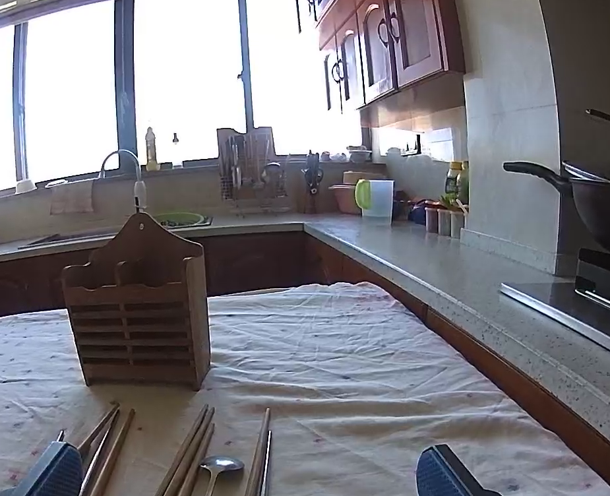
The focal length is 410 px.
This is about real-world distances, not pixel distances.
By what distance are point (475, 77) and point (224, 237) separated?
1004mm

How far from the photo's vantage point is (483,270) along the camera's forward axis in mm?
714

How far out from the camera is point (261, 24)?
2083 millimetres

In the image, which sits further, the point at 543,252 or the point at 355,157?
the point at 355,157

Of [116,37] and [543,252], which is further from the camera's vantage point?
[116,37]

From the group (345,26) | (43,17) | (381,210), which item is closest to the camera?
(381,210)

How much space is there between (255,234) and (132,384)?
3.623 ft

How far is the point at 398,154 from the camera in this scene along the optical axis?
1933 mm

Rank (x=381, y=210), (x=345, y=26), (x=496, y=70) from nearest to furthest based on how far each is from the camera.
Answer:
(x=496, y=70)
(x=381, y=210)
(x=345, y=26)

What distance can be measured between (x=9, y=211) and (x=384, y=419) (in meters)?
2.194

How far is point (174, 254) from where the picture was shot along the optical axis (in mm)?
435

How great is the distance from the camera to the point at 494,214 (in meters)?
0.904

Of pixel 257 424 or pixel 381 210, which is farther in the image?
pixel 381 210

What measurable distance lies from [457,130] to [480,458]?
1.347 metres

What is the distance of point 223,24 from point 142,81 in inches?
22.16

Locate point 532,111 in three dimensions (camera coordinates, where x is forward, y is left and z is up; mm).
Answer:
(724, -478, 306)

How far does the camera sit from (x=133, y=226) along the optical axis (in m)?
0.437

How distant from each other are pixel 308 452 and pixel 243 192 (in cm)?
160.3

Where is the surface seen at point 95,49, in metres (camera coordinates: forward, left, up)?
(1.911, 1.118, 1.208)

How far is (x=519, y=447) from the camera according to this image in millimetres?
284

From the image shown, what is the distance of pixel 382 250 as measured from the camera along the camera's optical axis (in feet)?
2.951

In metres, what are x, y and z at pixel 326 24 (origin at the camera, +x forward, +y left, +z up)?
(1.665, -0.129, 1.031)

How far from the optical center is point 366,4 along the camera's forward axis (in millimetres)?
1345
